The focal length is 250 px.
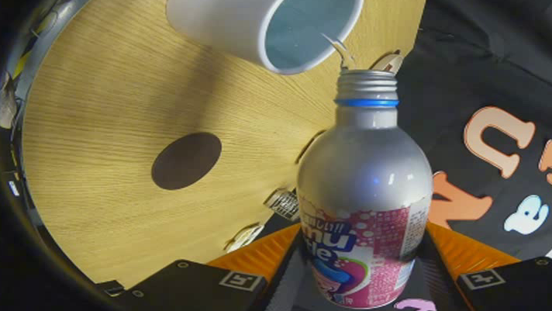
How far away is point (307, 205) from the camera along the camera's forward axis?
0.117 metres

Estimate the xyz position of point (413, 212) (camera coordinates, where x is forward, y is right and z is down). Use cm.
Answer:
(9.6, 5.9, 3.1)

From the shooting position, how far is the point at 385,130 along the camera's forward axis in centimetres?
10.2

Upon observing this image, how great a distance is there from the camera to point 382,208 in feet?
0.308

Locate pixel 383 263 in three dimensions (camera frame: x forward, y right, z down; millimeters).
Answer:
(107, 49, 65)

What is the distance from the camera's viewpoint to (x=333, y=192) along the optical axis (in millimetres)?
101

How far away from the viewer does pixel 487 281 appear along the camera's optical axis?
55 mm

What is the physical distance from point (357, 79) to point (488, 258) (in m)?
0.115

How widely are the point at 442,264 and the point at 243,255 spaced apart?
0.095 m

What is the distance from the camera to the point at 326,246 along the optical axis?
0.380 feet

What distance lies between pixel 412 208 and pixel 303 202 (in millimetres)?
51

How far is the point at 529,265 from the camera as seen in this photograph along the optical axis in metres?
0.050

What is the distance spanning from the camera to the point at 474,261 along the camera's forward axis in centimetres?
7.5

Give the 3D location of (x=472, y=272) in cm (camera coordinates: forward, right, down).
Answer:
(6.4, 6.9, 5.7)

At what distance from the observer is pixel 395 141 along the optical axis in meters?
0.099

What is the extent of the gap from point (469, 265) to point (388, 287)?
0.058 metres

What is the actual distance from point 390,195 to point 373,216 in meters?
0.013
